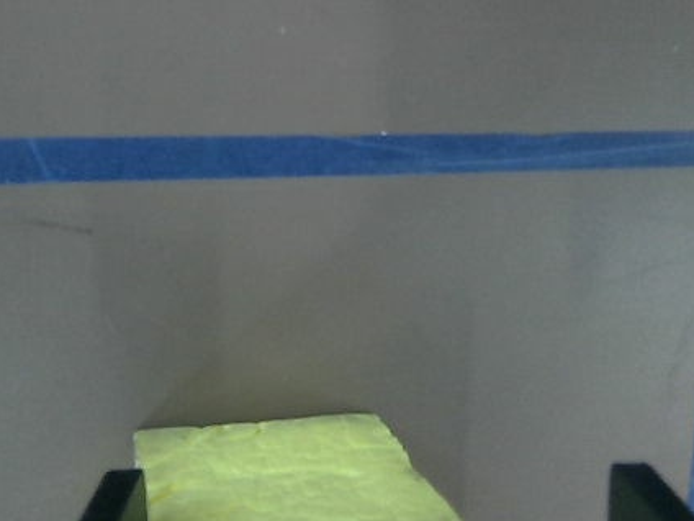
Determine whether point [663, 515] or point [210, 272] is closer to the camera. Answer in a sentence. Comparing point [663, 515] with point [210, 272], the nearer to the camera is point [663, 515].
Determine whether point [488, 192] or point [144, 45] is closer to the camera. Answer in a sentence. Comparing point [488, 192] with point [144, 45], the nearer to the camera is point [144, 45].
Determine whether point [470, 135] or point [67, 66] is closer to the camera. Answer in a sentence. Comparing point [470, 135] with point [67, 66], the nearer to the camera is point [67, 66].
Length of the straight line joining point [663, 515] and point [210, 272] (cm)? Answer in a sentence. The Euclidean distance from point [663, 515] to point [210, 272] measures 10.7 centimeters.
How far off is point [92, 274] from whoever took this picture (cm)? Answer in a sentence. The camera depth at point [92, 274] is 17.3 centimeters.
how far apart point [488, 192] and point [470, 135]
In cm, please. Answer in a sentence. As the crow flies, point [488, 192] to point [470, 135] is 1.6 centimeters.
In the actual world, point [144, 45] is how far from point [92, 274] (cm)? Answer in a sentence. The Euclidean distance from point [144, 45] to point [92, 274] measures 5.4 centimeters.
